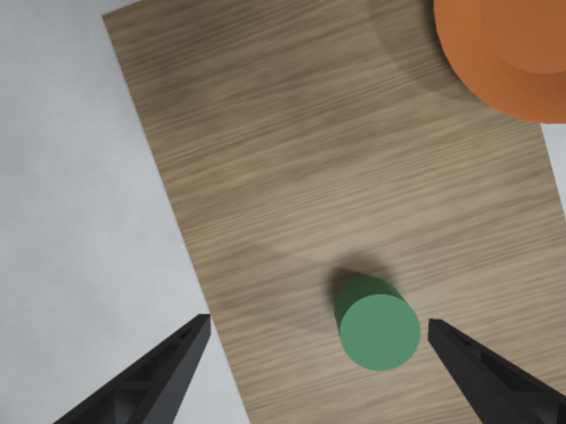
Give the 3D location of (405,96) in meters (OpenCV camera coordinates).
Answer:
(0.092, -0.087, 0.279)

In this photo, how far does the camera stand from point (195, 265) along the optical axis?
11.85 inches

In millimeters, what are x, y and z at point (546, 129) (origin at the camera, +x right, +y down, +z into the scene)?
(196, -62, 278)

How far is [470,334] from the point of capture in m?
0.30

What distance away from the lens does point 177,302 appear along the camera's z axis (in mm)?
306

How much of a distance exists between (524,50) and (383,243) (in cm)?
17.2

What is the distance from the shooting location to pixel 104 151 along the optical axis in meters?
0.29

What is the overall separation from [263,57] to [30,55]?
0.591 ft

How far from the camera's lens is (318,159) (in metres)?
0.29

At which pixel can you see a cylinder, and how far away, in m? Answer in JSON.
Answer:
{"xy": [376, 324], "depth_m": 0.257}

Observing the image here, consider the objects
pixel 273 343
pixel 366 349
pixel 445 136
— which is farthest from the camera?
pixel 273 343

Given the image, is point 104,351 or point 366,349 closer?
point 366,349

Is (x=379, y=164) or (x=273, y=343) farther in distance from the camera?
(x=273, y=343)

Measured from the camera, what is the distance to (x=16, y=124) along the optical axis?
0.967ft

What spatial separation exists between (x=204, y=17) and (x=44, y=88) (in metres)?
0.14

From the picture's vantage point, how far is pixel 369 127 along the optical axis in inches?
11.14

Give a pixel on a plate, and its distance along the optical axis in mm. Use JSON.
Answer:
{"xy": [513, 49], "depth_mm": 268}

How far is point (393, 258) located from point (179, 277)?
0.17m

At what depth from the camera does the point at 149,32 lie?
0.28m
